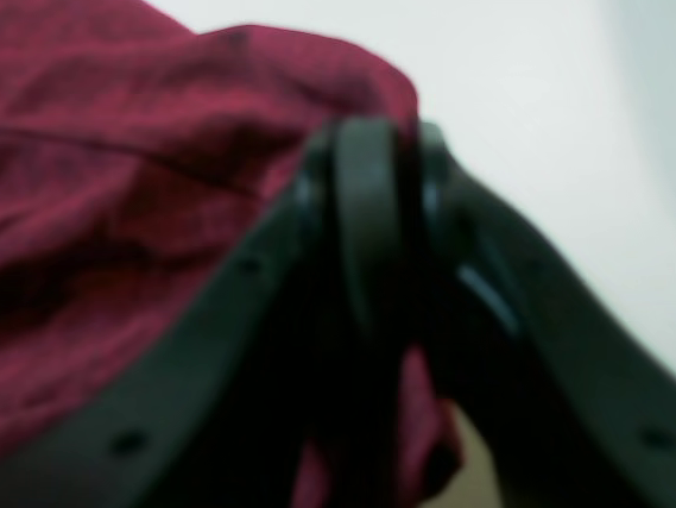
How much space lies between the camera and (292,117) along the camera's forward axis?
0.13m

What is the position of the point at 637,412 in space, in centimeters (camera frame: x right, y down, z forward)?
(2.8, 1.5, 6.0)

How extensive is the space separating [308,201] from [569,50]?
99 mm

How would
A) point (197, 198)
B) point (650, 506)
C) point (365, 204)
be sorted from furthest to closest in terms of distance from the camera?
point (197, 198)
point (365, 204)
point (650, 506)

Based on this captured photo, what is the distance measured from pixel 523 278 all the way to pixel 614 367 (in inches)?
0.68

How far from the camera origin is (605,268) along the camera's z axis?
0.14 meters

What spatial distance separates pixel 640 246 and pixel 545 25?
61 millimetres

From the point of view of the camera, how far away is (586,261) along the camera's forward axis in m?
0.14

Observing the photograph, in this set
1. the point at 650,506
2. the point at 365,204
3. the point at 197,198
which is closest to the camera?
the point at 650,506

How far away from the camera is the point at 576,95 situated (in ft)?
0.51

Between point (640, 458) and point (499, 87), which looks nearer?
point (640, 458)

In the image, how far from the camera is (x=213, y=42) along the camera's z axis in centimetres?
13.7

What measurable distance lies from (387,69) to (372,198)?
5.3 centimetres

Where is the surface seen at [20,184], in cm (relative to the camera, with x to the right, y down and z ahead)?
(-6.1, -1.4, 13.3)

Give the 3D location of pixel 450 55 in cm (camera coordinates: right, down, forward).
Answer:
(2.8, -4.9, 15.7)

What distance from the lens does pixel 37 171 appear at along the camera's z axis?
5.25 inches

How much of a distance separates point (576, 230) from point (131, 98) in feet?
0.33

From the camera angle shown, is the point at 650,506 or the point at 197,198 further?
the point at 197,198

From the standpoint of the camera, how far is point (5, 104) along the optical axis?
5.41 inches

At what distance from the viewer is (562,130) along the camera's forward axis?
15.2cm

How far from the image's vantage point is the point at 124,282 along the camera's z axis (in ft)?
0.43

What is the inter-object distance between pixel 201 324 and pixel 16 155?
0.256 feet

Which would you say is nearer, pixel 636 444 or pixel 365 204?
pixel 636 444
